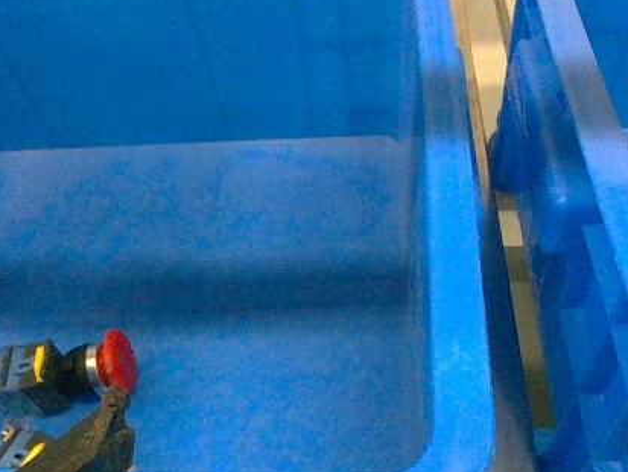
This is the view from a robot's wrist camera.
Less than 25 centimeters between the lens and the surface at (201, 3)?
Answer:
No
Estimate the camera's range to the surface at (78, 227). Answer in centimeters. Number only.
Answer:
43.9
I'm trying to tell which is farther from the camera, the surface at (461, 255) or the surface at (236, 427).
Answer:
surface at (236, 427)
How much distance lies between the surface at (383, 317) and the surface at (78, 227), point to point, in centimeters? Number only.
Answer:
23.0
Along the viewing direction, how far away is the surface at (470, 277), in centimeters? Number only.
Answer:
18.3
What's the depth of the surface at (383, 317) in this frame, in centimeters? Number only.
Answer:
36.1
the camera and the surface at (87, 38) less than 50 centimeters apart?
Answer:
Yes
